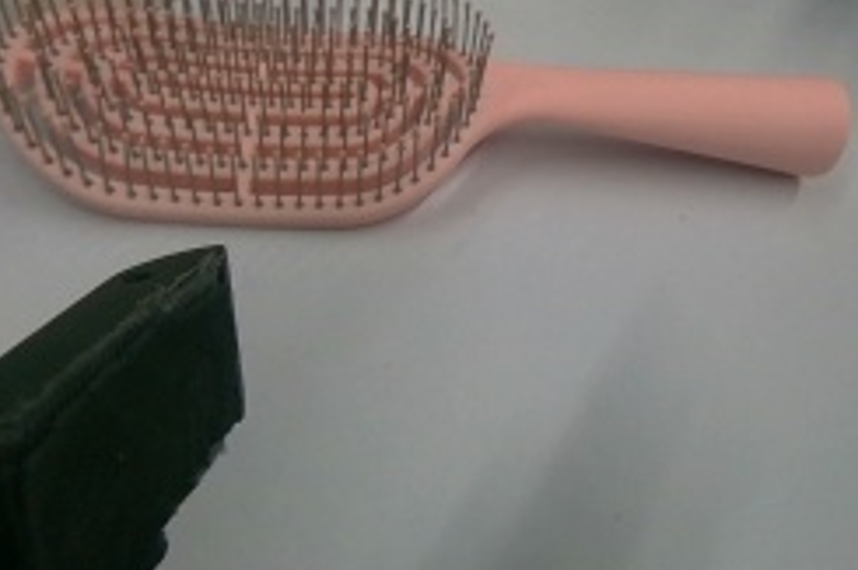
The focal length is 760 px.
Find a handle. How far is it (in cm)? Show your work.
Position in the image: (754, 120)
Edges: (494, 111), (847, 127)
Apparent size = sqrt((847 - 494)^2 + (127 - 111)^2) = 353 px
Real size ≈ 10.1 cm
Distance from the camera = focal length * real size / apparent size = 760 * 10.1 / 353 = 21.7 cm
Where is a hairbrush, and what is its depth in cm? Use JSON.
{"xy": [215, 99], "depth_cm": 19.8}
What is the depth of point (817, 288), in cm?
21.1
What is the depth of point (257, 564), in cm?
14.3
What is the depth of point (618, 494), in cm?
16.4
